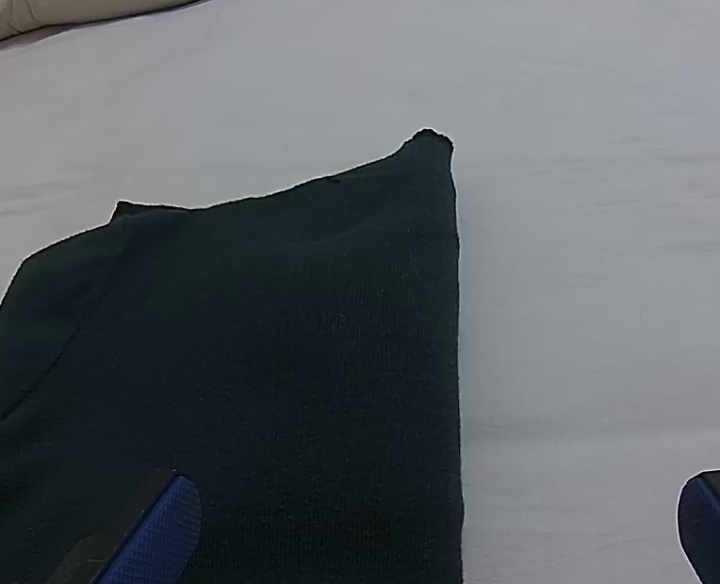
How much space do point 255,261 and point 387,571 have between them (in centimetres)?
15.3

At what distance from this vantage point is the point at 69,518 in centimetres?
20.2

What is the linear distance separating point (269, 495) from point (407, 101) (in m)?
0.343

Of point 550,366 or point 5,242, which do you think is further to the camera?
point 5,242

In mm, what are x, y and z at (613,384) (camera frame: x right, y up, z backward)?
(116, -42, -247)

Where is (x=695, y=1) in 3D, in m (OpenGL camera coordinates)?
(0.415, 0.385, -0.593)

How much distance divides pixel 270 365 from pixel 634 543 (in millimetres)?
163

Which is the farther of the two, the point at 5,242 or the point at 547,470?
the point at 5,242

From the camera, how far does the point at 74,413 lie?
23.6 centimetres

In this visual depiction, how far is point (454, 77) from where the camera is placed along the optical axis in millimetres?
473

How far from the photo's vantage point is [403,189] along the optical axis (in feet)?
0.992

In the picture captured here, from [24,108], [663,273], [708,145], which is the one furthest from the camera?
[24,108]

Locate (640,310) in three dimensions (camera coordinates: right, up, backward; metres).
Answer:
(0.143, -0.009, -0.275)

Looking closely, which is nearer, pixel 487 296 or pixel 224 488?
pixel 224 488

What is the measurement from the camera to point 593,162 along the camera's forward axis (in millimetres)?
368

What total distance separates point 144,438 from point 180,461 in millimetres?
22

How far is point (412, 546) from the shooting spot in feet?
0.609

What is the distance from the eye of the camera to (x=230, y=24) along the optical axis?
63.9 centimetres

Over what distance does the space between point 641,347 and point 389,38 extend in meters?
0.420

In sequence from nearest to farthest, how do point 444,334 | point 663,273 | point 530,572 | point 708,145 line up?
point 530,572, point 444,334, point 663,273, point 708,145

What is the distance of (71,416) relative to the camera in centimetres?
23.5

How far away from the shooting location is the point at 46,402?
0.241 metres

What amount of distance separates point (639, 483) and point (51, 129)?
0.575 metres
